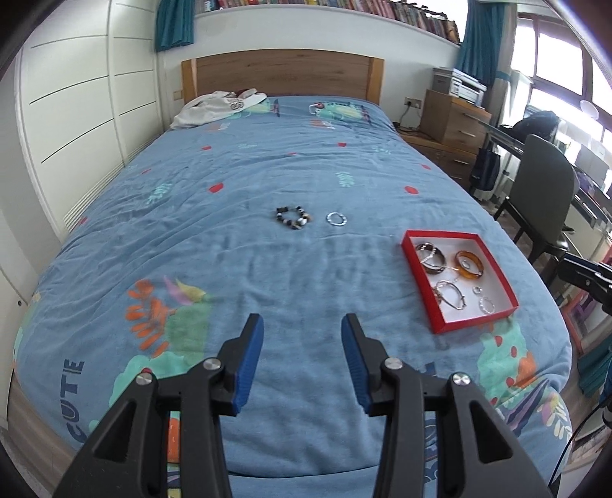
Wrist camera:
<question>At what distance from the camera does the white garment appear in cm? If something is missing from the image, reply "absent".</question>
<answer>Somewhere near 117 cm.</answer>
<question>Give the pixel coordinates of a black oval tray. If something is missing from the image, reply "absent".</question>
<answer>absent</answer>
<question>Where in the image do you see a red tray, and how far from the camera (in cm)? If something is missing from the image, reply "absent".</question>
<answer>[417, 264], 38 cm</answer>
